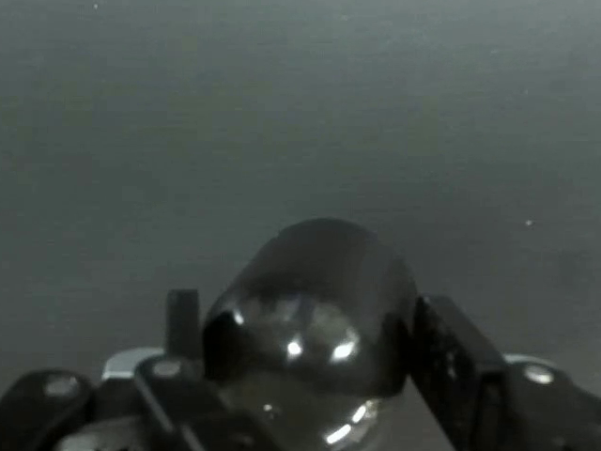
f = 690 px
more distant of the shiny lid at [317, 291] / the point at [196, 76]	point at [196, 76]
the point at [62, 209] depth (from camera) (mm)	278
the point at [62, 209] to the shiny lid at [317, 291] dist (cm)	15
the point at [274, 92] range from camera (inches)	10
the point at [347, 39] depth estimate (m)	0.24
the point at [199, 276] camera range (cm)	28
